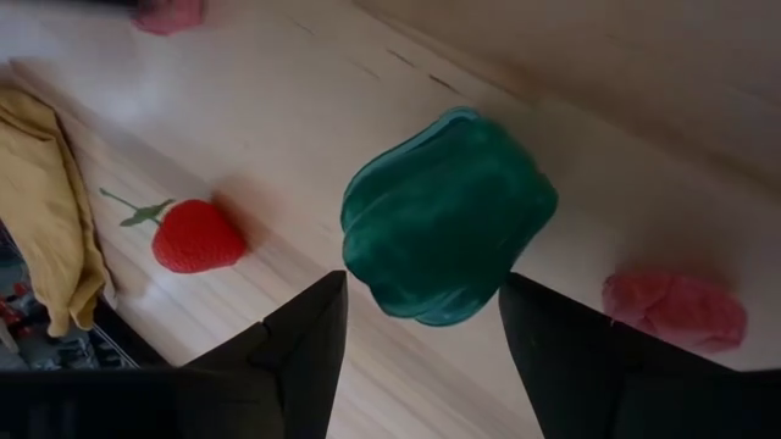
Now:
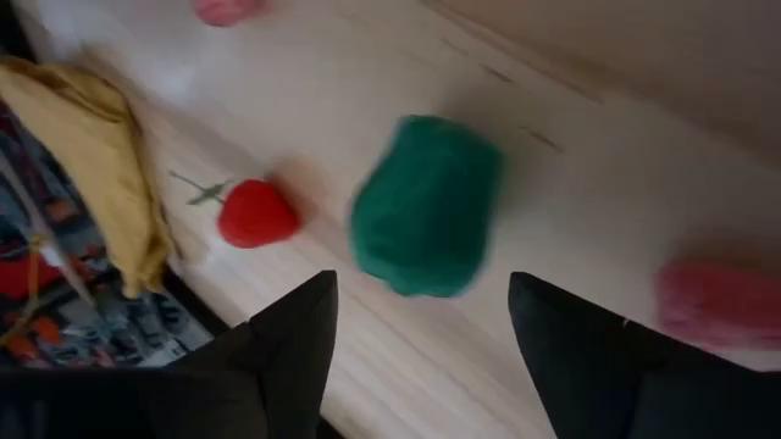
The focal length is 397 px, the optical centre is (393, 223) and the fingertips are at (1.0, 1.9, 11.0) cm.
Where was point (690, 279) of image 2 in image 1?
[638, 284]
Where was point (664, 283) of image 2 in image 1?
[613, 289]
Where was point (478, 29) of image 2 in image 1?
[423, 39]
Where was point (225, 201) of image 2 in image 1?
[162, 223]
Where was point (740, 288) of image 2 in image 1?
[684, 291]
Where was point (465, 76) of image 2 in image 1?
[414, 85]
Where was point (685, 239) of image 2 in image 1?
[627, 245]
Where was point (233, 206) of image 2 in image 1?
[172, 228]
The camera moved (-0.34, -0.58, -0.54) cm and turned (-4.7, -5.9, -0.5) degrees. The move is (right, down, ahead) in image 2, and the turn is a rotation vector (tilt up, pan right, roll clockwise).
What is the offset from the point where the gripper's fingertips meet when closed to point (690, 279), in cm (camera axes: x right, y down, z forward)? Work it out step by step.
In image 1: (638, 284)
Lens distortion: small
With the camera's turn undone = (638, 284) rotated by (4.7, 5.9, 0.5) degrees = (695, 257)
Disparity in y = 257 - 279 = -22 px
Pixels from centre = 257 - 223 = 34 px
Depth = (focal length * move down - pixels from centre * move ahead) / disparity = (397 * (-0.58) - 34 * (-0.54)) / (-22) = (-230.26 - (-18.36)) / (-22) = -211.9 / (-22) = 9.6 cm
Right of the camera = (x - centre x) * depth / focal length = (690 - 393) * 9.6 / 397 = 7.2 cm
Down from the camera = (y - centre y) * depth / focal length = (279 - 223) * 9.6 / 397 = 1.4 cm
Offset = (right, down, depth) - fingertips = (7.2, 1.4, 9.6) - (1.0, 1.9, 11.0) = (6.2, -0.5, -1.4) cm
Would the fingertips close on that exact spot? no
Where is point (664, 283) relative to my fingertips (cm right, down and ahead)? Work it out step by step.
In image 1: (613, 289)
Lens distortion: small
With the camera's turn undone = (613, 289) rotated by (4.7, 5.9, 0.5) degrees = (667, 261)
Disparity in y = 261 - 283 = -22 px
Pixels from centre = 261 - 223 = 38 px
Depth = (focal length * move down - pixels from centre * move ahead) / disparity = (397 * (-0.58) - 38 * (-0.54)) / (-22) = (-230.26 - (-20.52)) / (-22) = -209.74 / (-22) = 9.5 cm
Right of the camera = (x - centre x) * depth / focal length = (664 - 393) * 9.5 / 397 = 6.5 cm
Down from the camera = (y - centre y) * depth / focal length = (283 - 223) * 9.5 / 397 = 1.4 cm
Offset = (right, down, depth) - fingertips = (6.5, 1.4, 9.5) - (1.0, 1.9, 11.0) = (5.5, -0.5, -1.5) cm
Would the fingertips close on that exact spot? no
